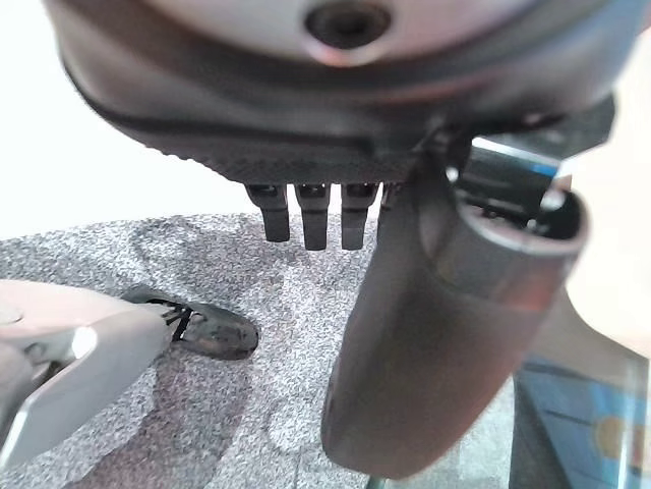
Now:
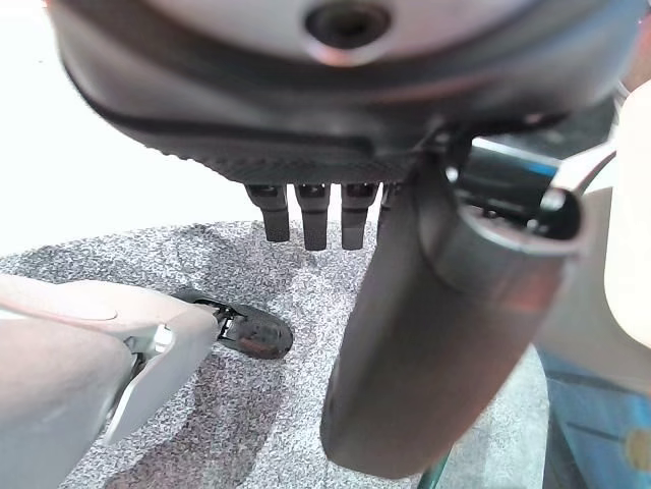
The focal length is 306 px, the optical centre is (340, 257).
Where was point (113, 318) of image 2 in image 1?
[14, 322]
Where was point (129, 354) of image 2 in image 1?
[29, 362]
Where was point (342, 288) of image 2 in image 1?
[311, 284]
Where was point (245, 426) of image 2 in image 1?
[208, 431]
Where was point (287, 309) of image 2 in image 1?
[252, 306]
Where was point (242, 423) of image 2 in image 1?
[205, 428]
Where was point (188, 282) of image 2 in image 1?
[142, 281]
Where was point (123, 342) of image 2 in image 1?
[22, 350]
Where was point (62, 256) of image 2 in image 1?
[0, 255]
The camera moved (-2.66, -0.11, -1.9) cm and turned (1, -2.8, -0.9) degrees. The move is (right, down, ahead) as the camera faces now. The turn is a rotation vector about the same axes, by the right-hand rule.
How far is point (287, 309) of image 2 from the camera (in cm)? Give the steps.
Match in image 1: (252, 306)
Lens distortion: small
Corrected for the turn = (252, 306) rotated by (-1, 2.8, 0.9) degrees = (267, 310)
Disparity in x = 267 - 287 = -20 px
Pixels from centre = 267 - 340 = -73 px
Depth = (focal length · move right - pixels from centre · move ahead) / disparity = (306 · (-2.66) - (-73) · (-1.9)) / (-20) = (-813.96 - 138.7) / (-20) = -952.66 / (-20) = 47.6 cm
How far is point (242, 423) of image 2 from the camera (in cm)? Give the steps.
Match in image 1: (205, 428)
Lens distortion: small
Corrected for the turn = (205, 428) rotated by (-1, 2.8, 0.9) degrees = (219, 429)
Disparity in x = 219 - 242 = -23 px
Pixels from centre = 219 - 340 = -121 px
Depth = (focal length · move right - pixels from centre · move ahead) / disparity = (306 · (-2.66) - (-121) · (-1.9)) / (-23) = (-813.96 - 229.9) / (-23) = -1043.86 / (-23) = 45.4 cm
